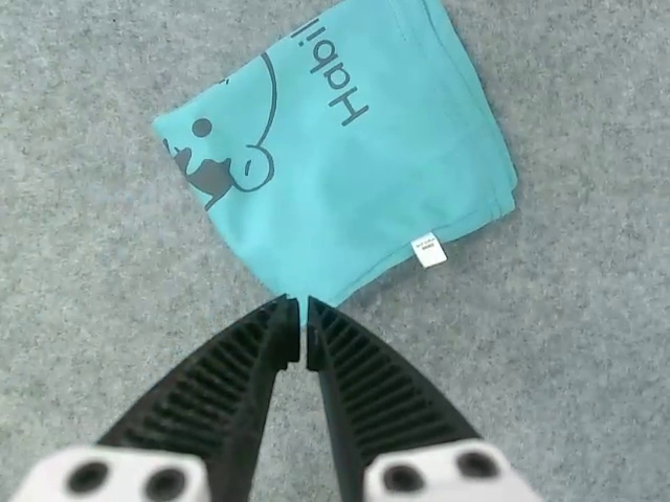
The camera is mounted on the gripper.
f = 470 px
Range to the spot at column 91, row 73? Spell it out.
Answer: Twenty-eight centimetres
Where along the depth axis is the spot at column 433, row 478, counting from the camera? Spell it out.
Answer: Seven centimetres
is the camera less than 64 centimetres away from the spot at column 460, row 298
Answer: Yes
Find the real distance, not the image one, between the spot at column 624, row 361 and the spot at column 433, row 478. Spell it out.
Answer: Twenty-nine centimetres
How far are the spot at column 243, row 293 and the spot at column 115, row 173 from each other? Spell it out.
Answer: Ten centimetres
I want to know how far the spot at column 243, row 293 is from the camera. Spell it out.
Answer: Twenty-eight centimetres
Compute the depth of the spot at column 115, row 173 in camera coordinates. Spell it out.
Answer: Twenty-eight centimetres
how far away is the spot at column 460, row 298 from the spot at column 115, row 58
Spell it out.
Answer: Twenty-five centimetres
